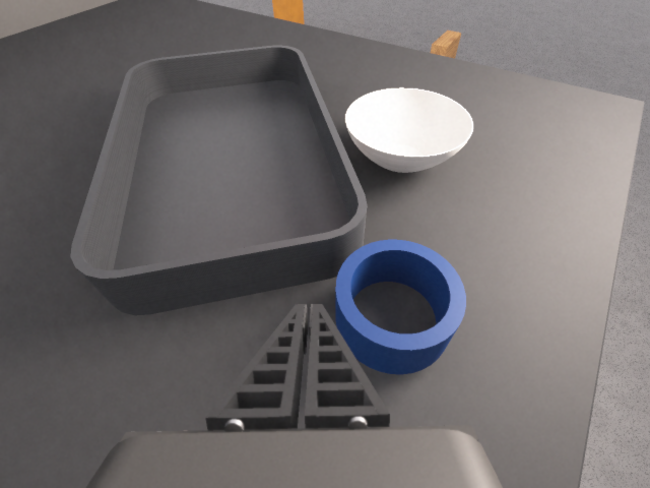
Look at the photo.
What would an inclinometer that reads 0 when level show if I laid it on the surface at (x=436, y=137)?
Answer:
approximately 45 deg
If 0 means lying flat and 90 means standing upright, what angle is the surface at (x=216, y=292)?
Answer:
approximately 90 deg
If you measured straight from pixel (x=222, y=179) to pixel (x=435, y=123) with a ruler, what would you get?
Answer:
approximately 278 millimeters
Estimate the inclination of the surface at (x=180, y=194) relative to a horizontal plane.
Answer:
approximately 0 deg
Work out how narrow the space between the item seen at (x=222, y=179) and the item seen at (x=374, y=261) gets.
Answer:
approximately 13 millimeters
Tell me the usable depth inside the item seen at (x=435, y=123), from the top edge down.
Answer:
approximately 55 millimeters
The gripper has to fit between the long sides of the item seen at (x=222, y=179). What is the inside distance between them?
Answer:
approximately 239 millimeters
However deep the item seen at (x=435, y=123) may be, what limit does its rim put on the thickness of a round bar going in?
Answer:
approximately 143 millimeters
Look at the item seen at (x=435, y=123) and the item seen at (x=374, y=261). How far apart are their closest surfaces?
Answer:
approximately 107 millimeters
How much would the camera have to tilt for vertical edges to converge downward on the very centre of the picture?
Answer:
approximately 40 deg
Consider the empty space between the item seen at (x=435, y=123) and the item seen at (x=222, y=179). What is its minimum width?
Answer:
approximately 14 millimeters
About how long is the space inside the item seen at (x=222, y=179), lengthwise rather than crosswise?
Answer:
approximately 394 millimeters
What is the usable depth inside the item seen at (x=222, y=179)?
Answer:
approximately 51 millimeters
